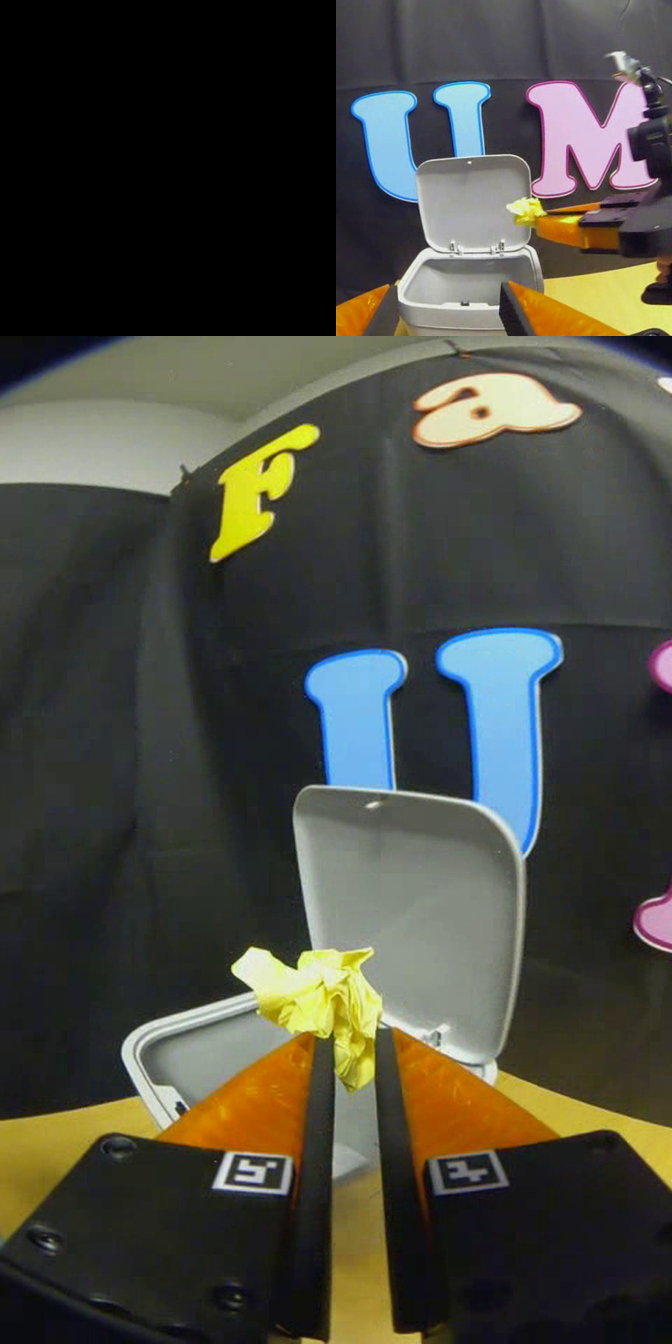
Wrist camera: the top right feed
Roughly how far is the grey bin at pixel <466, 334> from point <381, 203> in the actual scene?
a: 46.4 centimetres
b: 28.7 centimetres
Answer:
a
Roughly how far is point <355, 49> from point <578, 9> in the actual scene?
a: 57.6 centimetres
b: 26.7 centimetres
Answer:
a
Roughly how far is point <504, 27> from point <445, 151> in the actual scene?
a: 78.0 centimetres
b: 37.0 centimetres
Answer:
b
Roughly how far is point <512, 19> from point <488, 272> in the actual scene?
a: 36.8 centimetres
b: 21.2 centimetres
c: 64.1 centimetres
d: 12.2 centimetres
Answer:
c
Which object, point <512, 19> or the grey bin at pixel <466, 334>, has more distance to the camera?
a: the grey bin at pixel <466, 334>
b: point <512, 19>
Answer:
b
